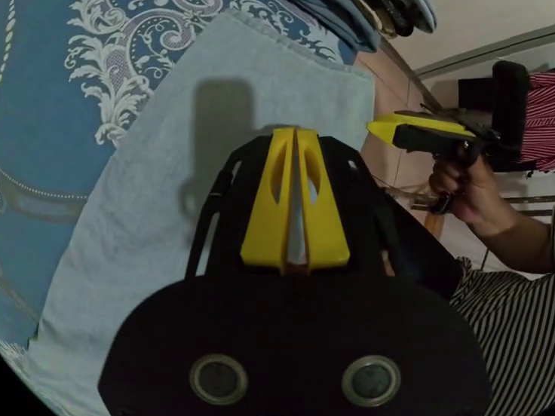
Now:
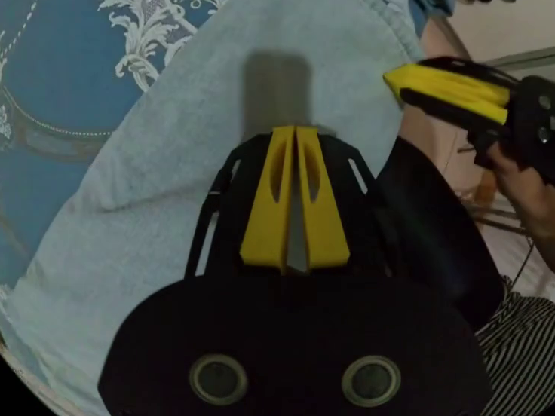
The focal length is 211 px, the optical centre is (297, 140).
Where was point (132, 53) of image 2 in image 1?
[108, 122]
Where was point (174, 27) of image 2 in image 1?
[142, 97]
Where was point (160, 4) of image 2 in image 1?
[127, 75]
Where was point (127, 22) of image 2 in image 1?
[99, 92]
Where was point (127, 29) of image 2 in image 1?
[100, 100]
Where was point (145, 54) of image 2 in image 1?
[120, 123]
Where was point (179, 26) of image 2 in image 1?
[146, 96]
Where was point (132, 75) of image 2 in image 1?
[111, 143]
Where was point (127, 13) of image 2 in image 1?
[97, 84]
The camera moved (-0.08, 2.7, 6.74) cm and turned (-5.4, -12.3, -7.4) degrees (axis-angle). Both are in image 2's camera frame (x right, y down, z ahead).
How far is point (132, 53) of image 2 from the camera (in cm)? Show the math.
Match in image 1: (108, 122)
Lens distortion: too large to triangulate
Depth by eye ≈ 19.1 cm
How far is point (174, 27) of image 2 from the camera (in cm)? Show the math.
Match in image 1: (142, 97)
Lens distortion: too large to triangulate
Depth by eye ≈ 20.5 cm
